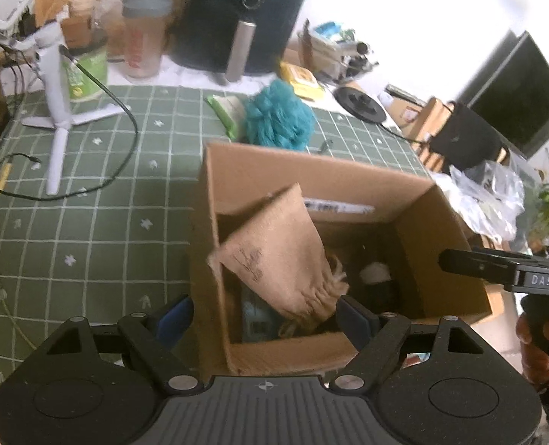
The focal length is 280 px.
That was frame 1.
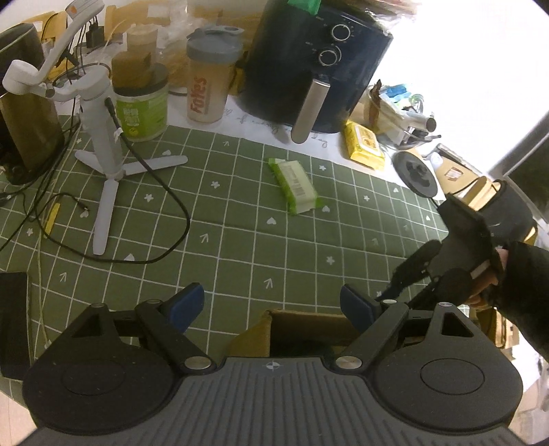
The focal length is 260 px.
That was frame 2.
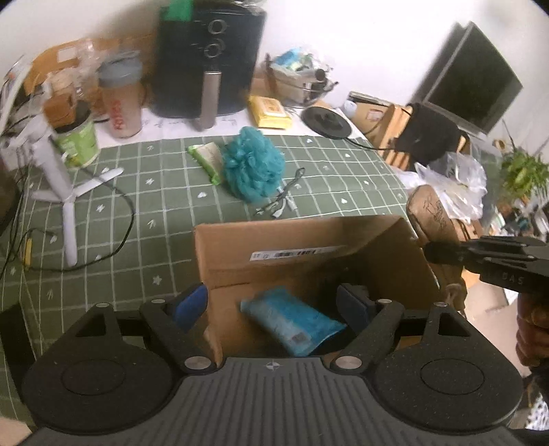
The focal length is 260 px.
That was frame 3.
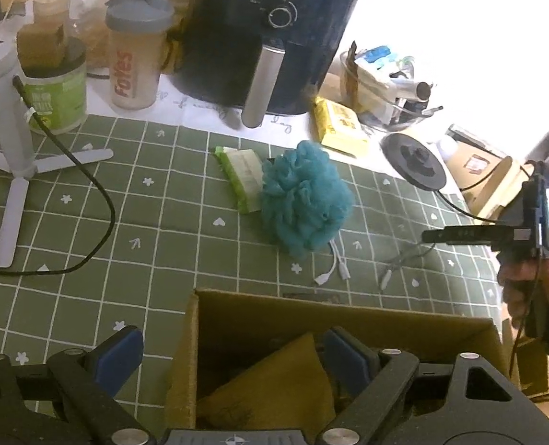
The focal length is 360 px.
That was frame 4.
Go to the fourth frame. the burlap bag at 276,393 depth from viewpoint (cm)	21.8
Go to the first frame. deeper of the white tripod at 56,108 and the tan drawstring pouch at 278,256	white tripod
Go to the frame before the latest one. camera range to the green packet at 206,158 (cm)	46.5
